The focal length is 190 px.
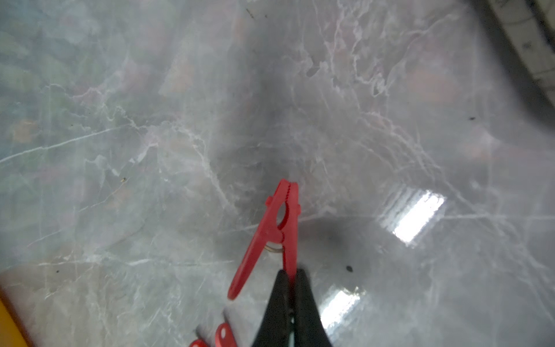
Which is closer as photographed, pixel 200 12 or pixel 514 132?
pixel 514 132

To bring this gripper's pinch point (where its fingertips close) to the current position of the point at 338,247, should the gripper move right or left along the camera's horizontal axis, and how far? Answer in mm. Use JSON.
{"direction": "right", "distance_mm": 29}

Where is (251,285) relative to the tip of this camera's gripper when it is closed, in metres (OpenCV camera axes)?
(-0.022, 0.019, 0.029)

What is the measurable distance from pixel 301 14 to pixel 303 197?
0.10 metres

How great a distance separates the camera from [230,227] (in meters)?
0.13

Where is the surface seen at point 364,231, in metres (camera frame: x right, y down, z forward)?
(0.043, 0.032, 0.106)

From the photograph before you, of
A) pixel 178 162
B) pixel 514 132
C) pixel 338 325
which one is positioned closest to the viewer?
pixel 514 132

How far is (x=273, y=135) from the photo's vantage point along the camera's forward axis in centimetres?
11.6

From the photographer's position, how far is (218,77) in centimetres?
12.3

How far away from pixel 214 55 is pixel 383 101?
0.10 m

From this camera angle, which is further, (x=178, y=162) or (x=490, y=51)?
(x=178, y=162)

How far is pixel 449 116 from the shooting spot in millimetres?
94

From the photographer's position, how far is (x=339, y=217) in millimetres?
109

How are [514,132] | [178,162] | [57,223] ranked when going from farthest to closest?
1. [57,223]
2. [178,162]
3. [514,132]

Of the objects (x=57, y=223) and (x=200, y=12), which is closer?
(x=200, y=12)

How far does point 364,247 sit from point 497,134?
0.08 m

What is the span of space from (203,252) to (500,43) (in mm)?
193

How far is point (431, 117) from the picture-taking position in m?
0.10

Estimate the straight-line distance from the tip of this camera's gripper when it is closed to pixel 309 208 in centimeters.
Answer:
3.7

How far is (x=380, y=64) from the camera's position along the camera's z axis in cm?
10.1

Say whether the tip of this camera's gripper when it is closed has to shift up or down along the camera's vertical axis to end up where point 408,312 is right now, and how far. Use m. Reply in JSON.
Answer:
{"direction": "down", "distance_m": 0.020}

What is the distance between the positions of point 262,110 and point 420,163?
89 mm

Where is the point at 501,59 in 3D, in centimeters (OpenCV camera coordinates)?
(9.9, -4.7, 8.9)

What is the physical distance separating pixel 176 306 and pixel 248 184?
0.10m

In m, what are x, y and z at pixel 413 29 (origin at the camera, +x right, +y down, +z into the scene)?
(0.063, -0.065, 0.096)

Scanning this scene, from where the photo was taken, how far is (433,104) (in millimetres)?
96

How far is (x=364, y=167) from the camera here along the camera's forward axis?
10.5cm
